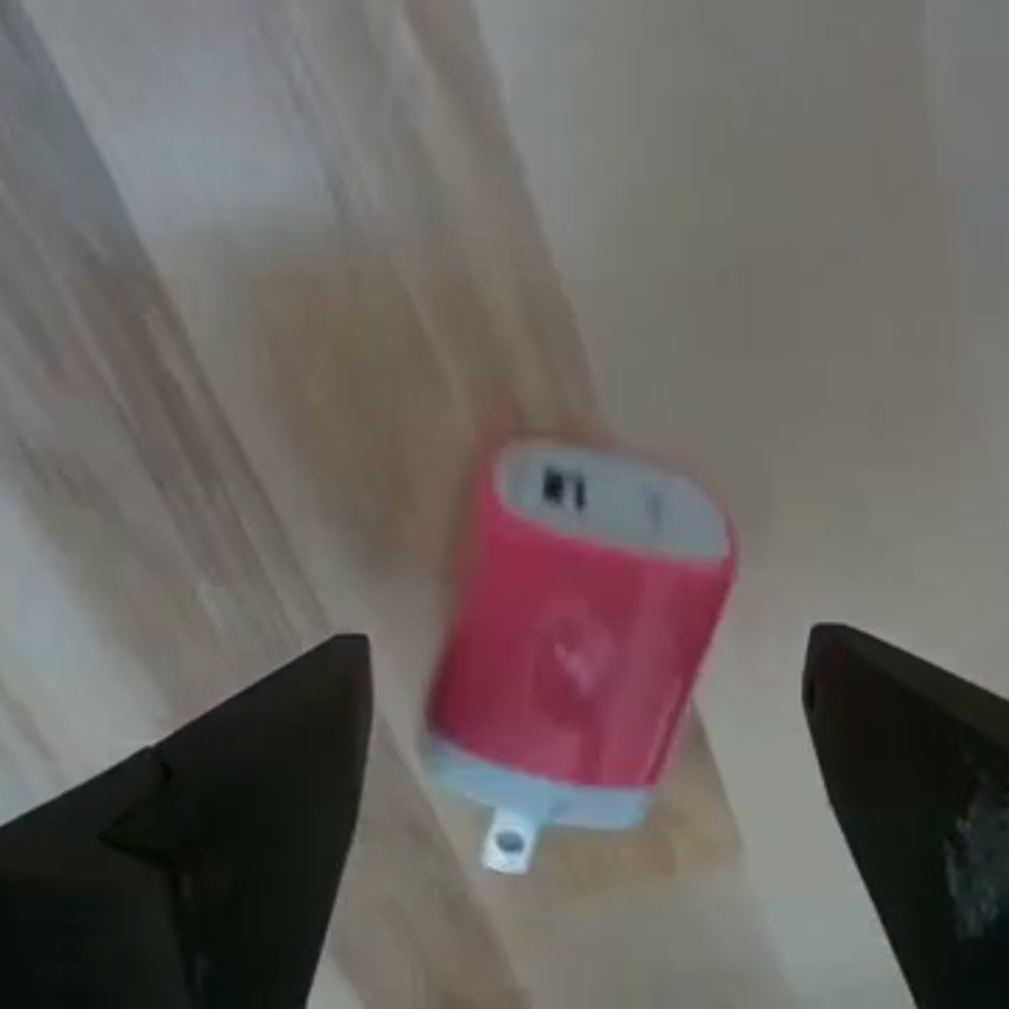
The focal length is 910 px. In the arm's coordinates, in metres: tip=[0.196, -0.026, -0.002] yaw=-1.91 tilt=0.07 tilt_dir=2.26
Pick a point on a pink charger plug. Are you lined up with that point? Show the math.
Pink charger plug: pixel (601, 575)
Going straight down, the gripper lands at: (600, 671)
Gap right in the image ≈ -0.001 m
Gap up in the image ≈ 0.018 m
Image right, in the arm's axes = (cos(yaw), sin(yaw)) = (cos(-1.91), sin(-1.91)) = (-0.333, -0.943)
Image up, in the arm's axes = (-sin(yaw), cos(yaw)) = (0.943, -0.333)
Move = gap right × image right + gap up × image up = -0.001 × (-0.333, -0.943) + 0.018 × (0.943, -0.333) = (0.017, -0.005) m
Target = tip + move = (0.196, -0.026) + (0.017, -0.005) = (0.213, -0.031) m
Length of the move = √(0.017² + (-0.005)²) = 0.018 m
Lined up (within 0.02 m)? 0.018 < 0.02, so yes
